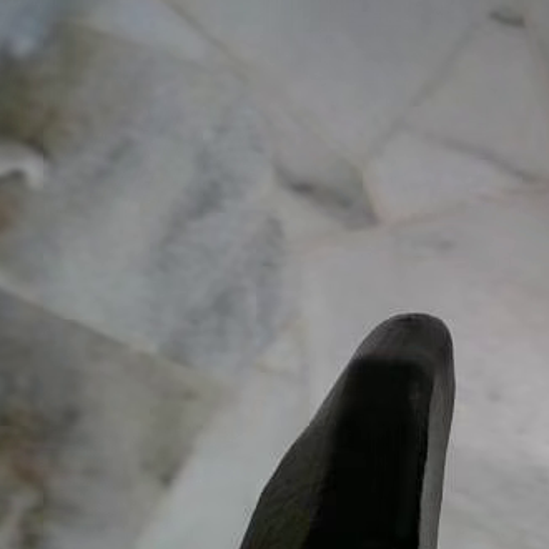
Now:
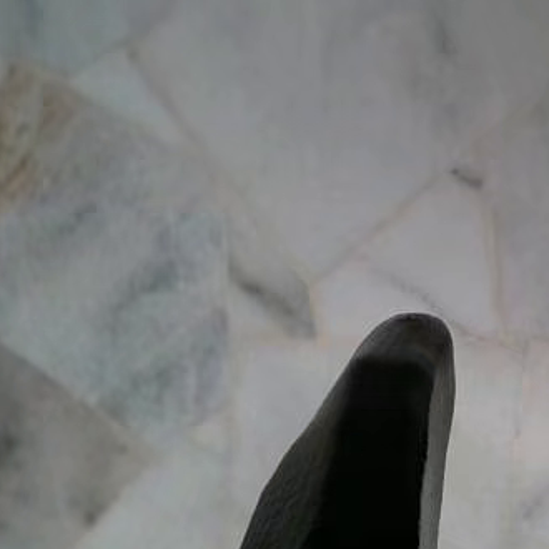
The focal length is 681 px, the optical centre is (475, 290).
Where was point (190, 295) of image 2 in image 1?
[239, 210]
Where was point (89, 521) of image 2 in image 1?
[165, 483]
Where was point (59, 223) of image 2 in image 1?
[94, 168]
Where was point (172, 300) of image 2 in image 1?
[221, 220]
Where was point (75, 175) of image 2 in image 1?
[105, 113]
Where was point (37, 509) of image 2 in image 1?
[109, 485]
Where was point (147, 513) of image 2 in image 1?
[225, 459]
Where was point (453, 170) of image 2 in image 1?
[492, 14]
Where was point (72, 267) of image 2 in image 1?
[114, 210]
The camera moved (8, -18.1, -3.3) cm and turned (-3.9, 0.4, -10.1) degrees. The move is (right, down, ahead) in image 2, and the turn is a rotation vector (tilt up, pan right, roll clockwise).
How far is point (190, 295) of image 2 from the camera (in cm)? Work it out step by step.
Same point in image 1: (239, 210)
Lens distortion: small
With the camera's turn undone = (239, 210) rotated by (3.9, -0.4, 10.1) degrees = (253, 121)
Parallax in y = 121 − 295 = -174 px
Pixels from centre = 121 − 290 = -169 px
Depth = (focal length × move down − pixels from centre × move ahead) ÷ parallax = (681 × (-18.1) − (-169) × (-3.3)) ÷ (-174) = (-12326.1 − 557.7) ÷ (-174) = -12883.8 ÷ (-174) = 74.0 cm
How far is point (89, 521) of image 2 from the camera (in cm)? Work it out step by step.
Same point in image 1: (165, 483)
Lens distortion: small
With the camera's turn undone = (165, 483) rotated by (3.9, -0.4, 10.1) degrees = (139, 378)
Parallax in y = 378 − 521 = -143 px
Pixels from centre = 378 − 290 = 88 px
Depth = (focal length × move down − pixels from centre × move ahead) ÷ parallax = (681 × (-18.1) − 88 × (-3.3)) ÷ (-143) = (-12326.1 − (-290.4)) ÷ (-143) = -12035.7 ÷ (-143) = 84.2 cm
